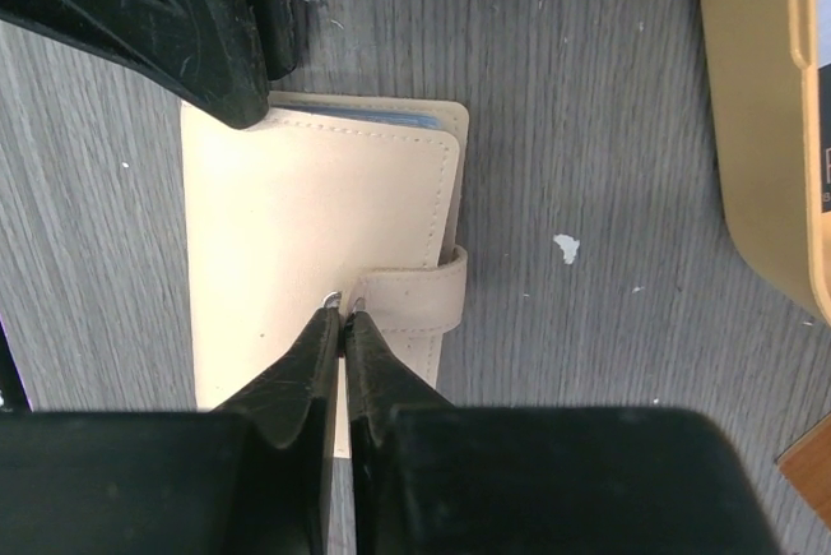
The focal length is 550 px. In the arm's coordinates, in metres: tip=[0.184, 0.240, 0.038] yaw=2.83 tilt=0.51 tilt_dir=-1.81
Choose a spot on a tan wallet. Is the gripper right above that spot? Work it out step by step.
Tan wallet: pixel (321, 190)
Spot straight below the gripper: (343, 280)
Gap right in the image ≈ -0.005 m
Gap up in the image ≈ 0.035 m
Image right, in the arm's axes = (cos(yaw), sin(yaw)) = (cos(2.83), sin(2.83)) = (-0.952, 0.307)
Image up, in the arm's axes = (-sin(yaw), cos(yaw)) = (-0.307, -0.952)
Move = gap right · image right + gap up · image up = -0.005 · (-0.952, 0.307) + 0.035 · (-0.307, -0.952) = (-0.006, -0.035) m
New position = tip + move = (0.184, 0.240) + (-0.006, -0.035) = (0.178, 0.205) m
Length of the move = √((-0.006)² + (-0.035)²) = 0.036 m
Lined up (within 0.02 m)? 0.036 ≥ 0.02, so no
